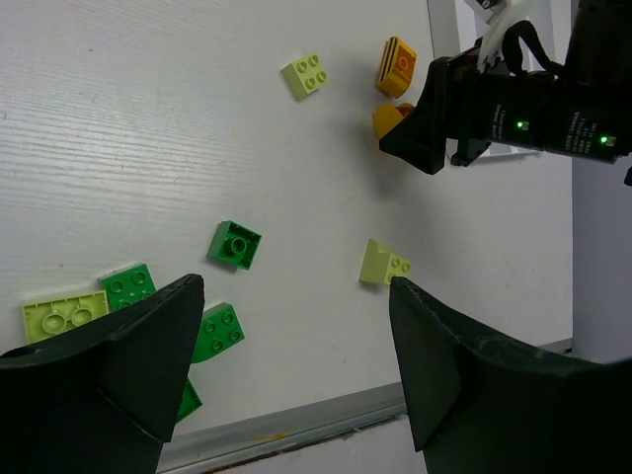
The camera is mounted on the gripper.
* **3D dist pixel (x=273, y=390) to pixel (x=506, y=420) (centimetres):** 32.5
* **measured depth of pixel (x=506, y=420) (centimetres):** 6.0
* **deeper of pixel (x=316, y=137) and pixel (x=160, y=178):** pixel (x=316, y=137)
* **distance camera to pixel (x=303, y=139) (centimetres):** 38.0
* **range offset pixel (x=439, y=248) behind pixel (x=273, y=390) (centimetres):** 13.8
